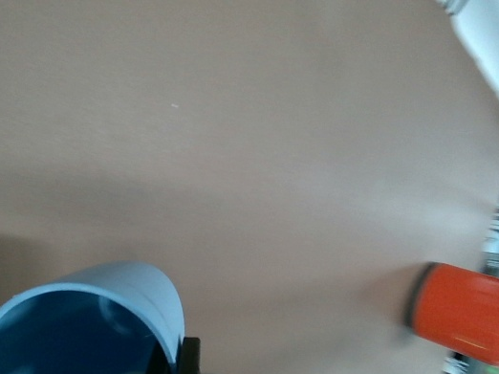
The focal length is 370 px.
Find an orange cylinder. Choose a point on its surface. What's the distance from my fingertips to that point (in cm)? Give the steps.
Where the fingertips would meet: at (177, 373), depth ~ 16.4 cm
Orange cylinder: at (456, 308), depth ~ 77.0 cm
Ahead = object depth - fingertip depth = 77.0 - 16.4 = 60.6 cm
Right of the fingertips ~ 54.6 cm
Down from the fingertips ~ 9.5 cm
Distance = sqrt(ahead**2 + right**2 + down**2) = sqrt(60.6**2 + 54.6**2 + 9.5**2) = 82.1 cm
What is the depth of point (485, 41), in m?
0.756
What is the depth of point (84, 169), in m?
0.286
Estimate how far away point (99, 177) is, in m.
0.295
